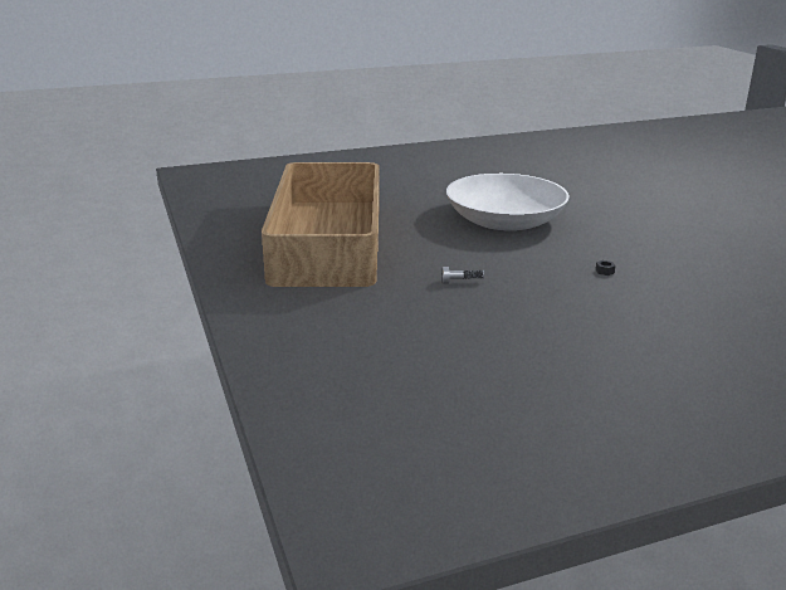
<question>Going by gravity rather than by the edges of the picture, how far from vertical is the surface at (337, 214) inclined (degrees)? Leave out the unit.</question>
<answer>90</answer>
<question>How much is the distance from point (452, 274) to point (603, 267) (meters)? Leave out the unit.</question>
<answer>0.176</answer>
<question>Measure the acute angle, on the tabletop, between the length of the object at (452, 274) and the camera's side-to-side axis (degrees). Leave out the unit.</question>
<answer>4</answer>
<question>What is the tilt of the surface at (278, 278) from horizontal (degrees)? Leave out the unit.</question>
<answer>90</answer>
